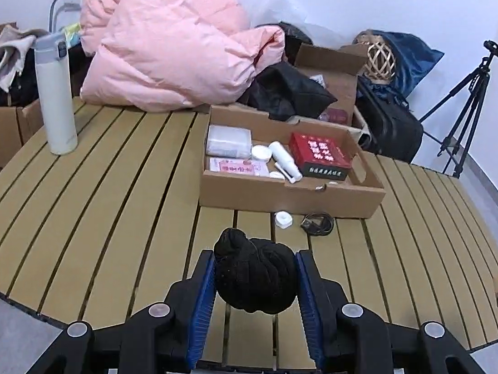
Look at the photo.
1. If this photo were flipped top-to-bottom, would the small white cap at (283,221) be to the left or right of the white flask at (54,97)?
right
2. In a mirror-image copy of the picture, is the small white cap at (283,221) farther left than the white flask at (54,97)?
yes
